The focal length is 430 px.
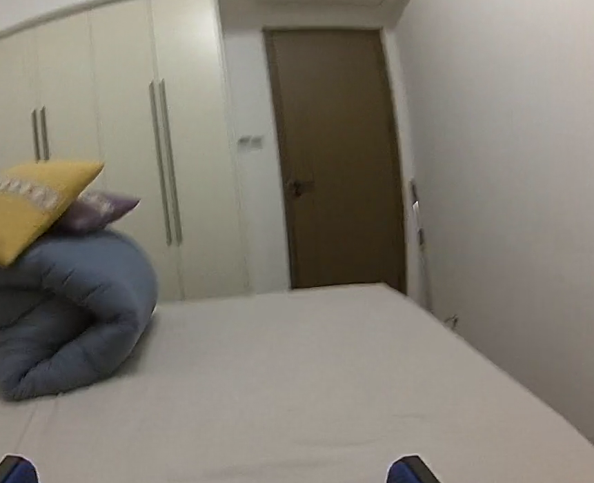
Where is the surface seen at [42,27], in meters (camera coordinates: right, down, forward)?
(-1.645, -1.628, 2.355)

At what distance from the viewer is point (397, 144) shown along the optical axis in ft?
10.626

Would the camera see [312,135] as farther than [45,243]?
Yes

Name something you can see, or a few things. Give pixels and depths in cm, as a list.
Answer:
- yellow cushion (18, 209): 110.5 cm
- grey bed sheet (245, 409): 87.5 cm
- rolled blue duvet (66, 319): 103.8 cm

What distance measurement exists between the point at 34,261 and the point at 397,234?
8.906 ft

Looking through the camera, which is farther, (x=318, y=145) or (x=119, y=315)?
(x=318, y=145)

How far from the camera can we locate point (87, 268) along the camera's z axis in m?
1.072

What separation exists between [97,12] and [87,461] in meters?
2.845

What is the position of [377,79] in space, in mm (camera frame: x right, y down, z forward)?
(675, -1295, 3192)

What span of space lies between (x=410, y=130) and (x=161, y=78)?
1.877 m

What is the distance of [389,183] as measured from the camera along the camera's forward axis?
324.5 cm

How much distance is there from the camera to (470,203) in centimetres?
251.6

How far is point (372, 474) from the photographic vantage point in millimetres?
634

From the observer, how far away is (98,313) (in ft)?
3.469

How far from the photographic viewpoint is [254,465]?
0.669 metres

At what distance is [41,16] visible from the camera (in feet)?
7.548

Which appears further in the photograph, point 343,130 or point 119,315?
point 343,130

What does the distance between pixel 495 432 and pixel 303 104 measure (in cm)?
276.2
